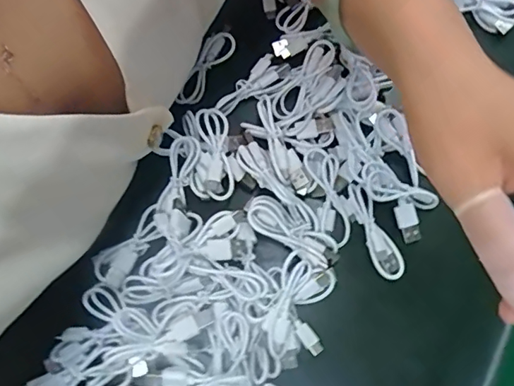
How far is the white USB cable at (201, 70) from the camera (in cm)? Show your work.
Opposite edges: (228, 32), (178, 103)
Physical span ≈ 7.2 cm
Apparent span = √((228 − 178)² + (103 − 32)²) = 87 px
Focal length ≈ 480 px
Depth = focal length × physical span / apparent span = 480 × 7.2 / 87 = 39.7 cm
